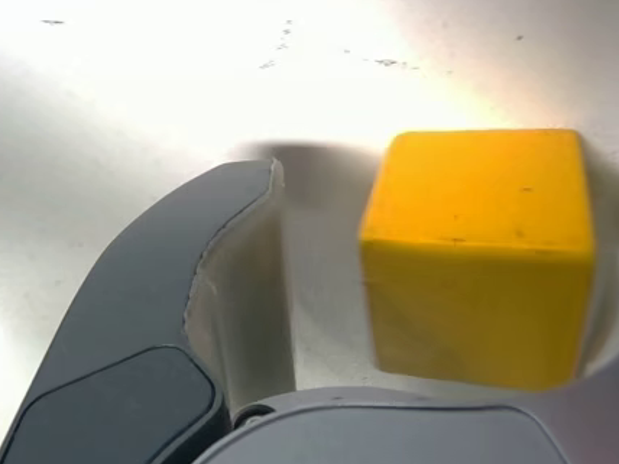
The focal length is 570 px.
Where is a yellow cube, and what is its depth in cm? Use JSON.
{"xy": [477, 249], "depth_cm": 9.5}
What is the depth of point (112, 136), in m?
0.16
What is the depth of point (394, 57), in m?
0.12
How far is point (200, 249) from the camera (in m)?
0.09
